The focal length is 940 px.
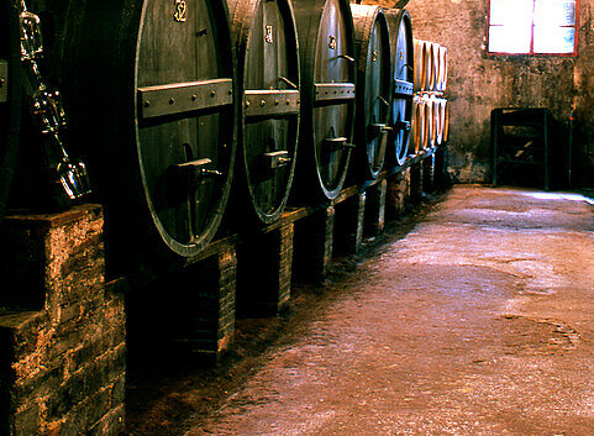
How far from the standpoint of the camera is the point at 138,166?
3.04m

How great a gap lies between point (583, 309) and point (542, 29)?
33.6ft

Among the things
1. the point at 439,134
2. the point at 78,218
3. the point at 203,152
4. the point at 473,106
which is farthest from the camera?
the point at 473,106

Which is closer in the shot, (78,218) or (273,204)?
(78,218)

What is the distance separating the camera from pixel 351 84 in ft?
20.4

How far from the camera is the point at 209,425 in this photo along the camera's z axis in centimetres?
348

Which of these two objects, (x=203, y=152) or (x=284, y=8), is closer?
(x=203, y=152)

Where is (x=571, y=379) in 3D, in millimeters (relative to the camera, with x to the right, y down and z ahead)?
(1165, 682, 4207)

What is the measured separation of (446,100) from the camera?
42.9 feet

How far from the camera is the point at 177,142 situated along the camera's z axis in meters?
3.47

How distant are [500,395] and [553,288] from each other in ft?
7.97

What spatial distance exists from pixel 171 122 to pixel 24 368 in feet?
3.93

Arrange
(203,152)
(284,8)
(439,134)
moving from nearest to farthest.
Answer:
(203,152) → (284,8) → (439,134)

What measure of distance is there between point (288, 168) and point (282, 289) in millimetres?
681

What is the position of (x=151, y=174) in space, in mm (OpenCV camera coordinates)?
(-512, -152, 3252)

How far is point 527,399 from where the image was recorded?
12.8 feet

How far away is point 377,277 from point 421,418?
2844mm

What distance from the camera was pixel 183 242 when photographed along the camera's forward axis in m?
3.59

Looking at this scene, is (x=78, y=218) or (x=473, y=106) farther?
(x=473, y=106)

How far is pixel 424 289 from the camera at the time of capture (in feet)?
19.9

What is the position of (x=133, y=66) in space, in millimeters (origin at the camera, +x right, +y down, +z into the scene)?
(-530, -493, 2981)

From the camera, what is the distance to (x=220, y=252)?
4.17 meters

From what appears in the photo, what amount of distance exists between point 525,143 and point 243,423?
12093 millimetres
